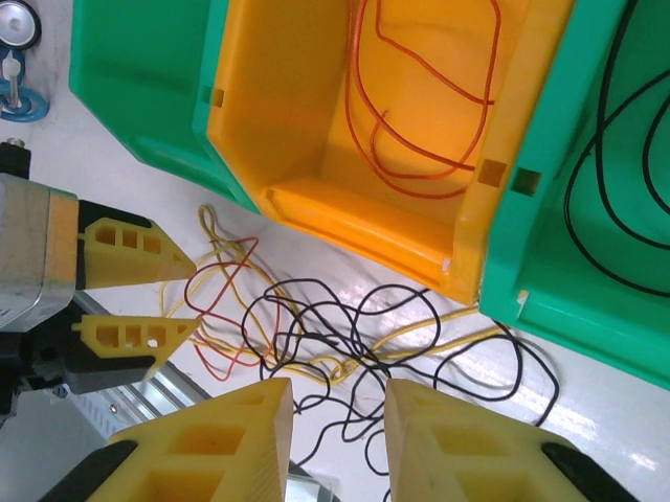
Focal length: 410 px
I wonder which is closer to the gripper fingertips, the orange bin at (282, 94) or the green bin at (523, 261).
the green bin
